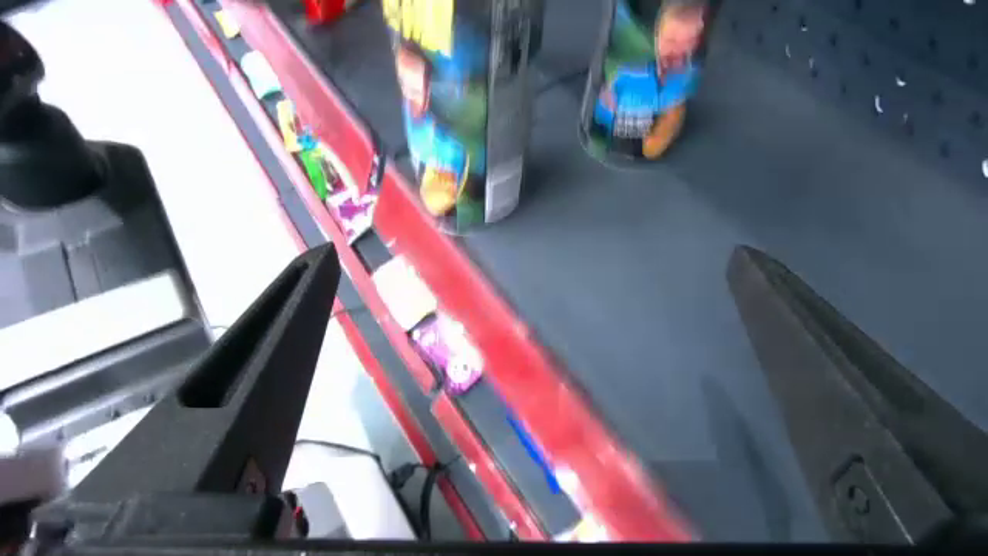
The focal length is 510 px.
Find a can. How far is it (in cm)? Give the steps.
Pixel: (642, 76)
Opposite edges: (592, 62), (695, 89)
Span in pixels = √((695 - 592)² + (89 - 62)²) = 106 px
Real span ≈ 5.8 cm
Distance = focal length · real span / span in pixels = 510 · 5.8 / 106 = 27.9 cm
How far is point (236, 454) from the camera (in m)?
0.08
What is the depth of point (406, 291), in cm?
75.6
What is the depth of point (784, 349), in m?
0.10
